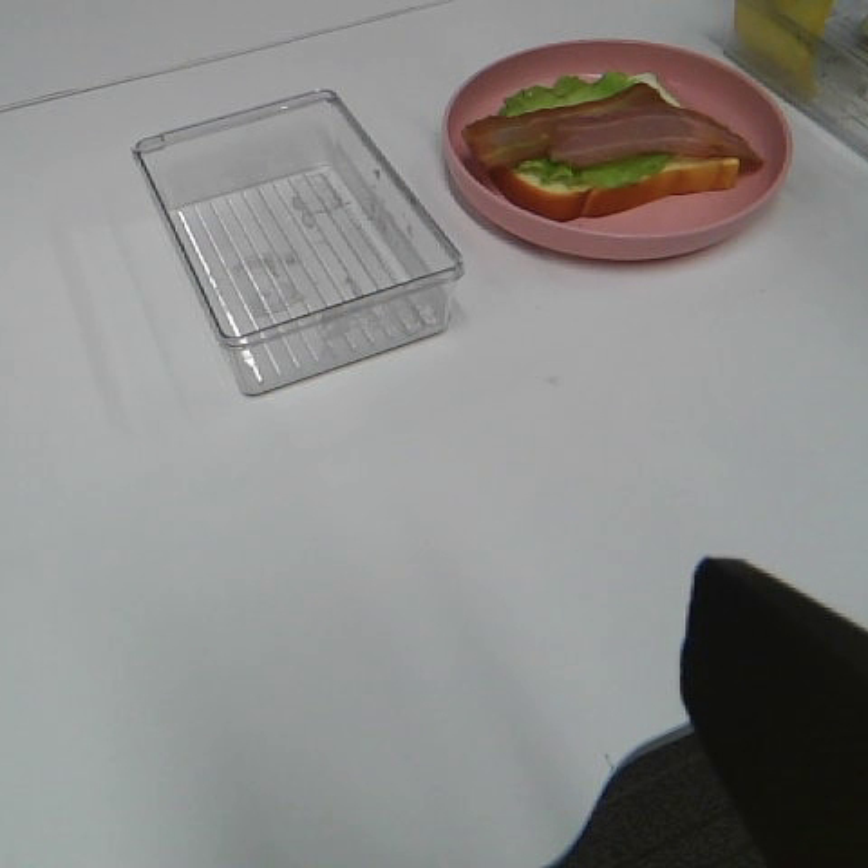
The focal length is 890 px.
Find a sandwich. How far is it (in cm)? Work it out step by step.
Location: (604, 145)
Edges: (483, 168), (711, 117)
Size in the image = sqrt((711 - 483)^2 + (168 - 117)^2) = 234 px
Physical size ≈ 14.5 cm
Depth = focal length * physical size / size in the image = 890 * 14.5 / 234 = 55.1 cm
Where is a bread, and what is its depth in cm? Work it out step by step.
Location: (684, 176)
Edges: (504, 196), (735, 181)
Size in the image = sqrt((735 - 504)^2 + (196 - 181)^2) = 231 px
Physical size ≈ 14.1 cm
Depth = focal length * physical size / size in the image = 890 * 14.1 / 231 = 54.3 cm
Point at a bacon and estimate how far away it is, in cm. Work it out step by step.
Location: (664, 127)
Edges: (552, 135), (736, 135)
Size in the image = 736 - 552 = 184 px
Physical size ≈ 11.3 cm
Depth = focal length * physical size / size in the image = 890 * 11.3 / 184 = 54.7 cm
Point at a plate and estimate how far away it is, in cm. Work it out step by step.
Location: (677, 225)
Edges: (443, 150), (791, 150)
Size in the image = 791 - 443 = 348 px
Physical size ≈ 20.6 cm
Depth = focal length * physical size / size in the image = 890 * 20.6 / 348 = 52.7 cm
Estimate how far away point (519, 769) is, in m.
0.342
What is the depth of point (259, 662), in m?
0.375
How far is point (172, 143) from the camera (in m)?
0.551
